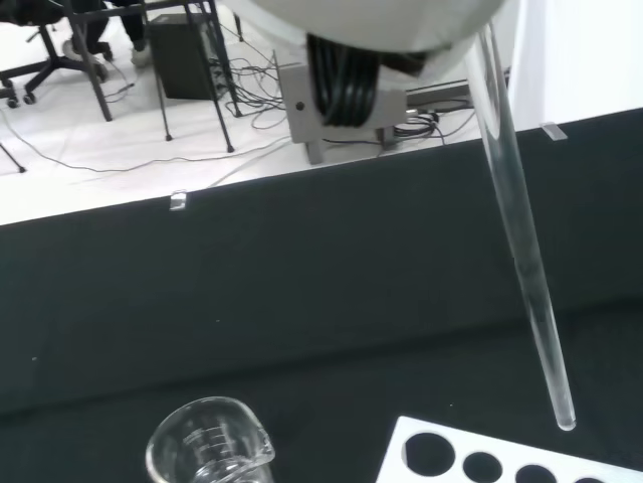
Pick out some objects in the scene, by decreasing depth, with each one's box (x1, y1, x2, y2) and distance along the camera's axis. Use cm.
1. black computer tower: [148, 13, 227, 100]; 297.7 cm
2. glass beaker: [146, 396, 274, 483]; 41.5 cm

